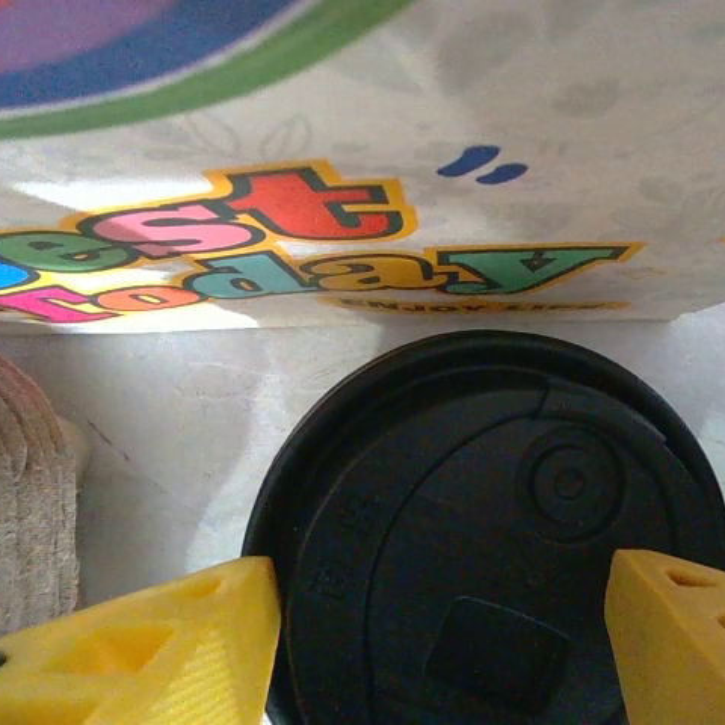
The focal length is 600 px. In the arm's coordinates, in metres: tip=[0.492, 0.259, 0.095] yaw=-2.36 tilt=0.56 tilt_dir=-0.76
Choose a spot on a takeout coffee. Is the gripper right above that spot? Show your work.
Takeout coffee: pixel (484, 529)
Where the gripper would land: (440, 587)
Gap right in the image ≈ 0.007 m
Gap up in the image ≈ 0.009 m
Image right, in the arm's axes = (cos(yaw), sin(yaw)) = (cos(-2.36), sin(-2.36)) = (-0.710, -0.704)
Image up, in the arm's axes = (-sin(yaw), cos(yaw)) = (0.704, -0.710)
Move = gap right × image right + gap up × image up = 0.007 × (-0.710, -0.704) + 0.009 × (0.704, -0.710) = (0.001, -0.011) m
Goal = tip + move = (0.492, 0.259) + (0.001, -0.011) = (0.493, 0.248) m
Length of the move = √(0.001² + (-0.011)²) = 0.011 m
Lined up (within 0.02 m)? 0.011 < 0.02, so yes
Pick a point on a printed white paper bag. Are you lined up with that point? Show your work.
Printed white paper bag: pixel (453, 168)
Where the gripper would land: (440, 587)
Gap right in the image ≈ 0.003 m
Gap up in the image ≈ 0.052 m
Image right, in the arm's axes = (cos(yaw), sin(yaw)) = (cos(-2.36), sin(-2.36)) = (-0.710, -0.704)
Image up, in the arm's axes = (-sin(yaw), cos(yaw)) = (0.704, -0.710)
Move = gap right × image right + gap up × image up = 0.003 × (-0.710, -0.704) + 0.052 × (0.704, -0.710) = (0.034, -0.039) m
Goal = tip + move = (0.492, 0.259) + (0.034, -0.039) = (0.526, 0.220) m
Length of the move = √(0.034² + (-0.039)²) = 0.052 m
Lined up (within 0.02 m)? 0.052 ≥ 0.02, so no
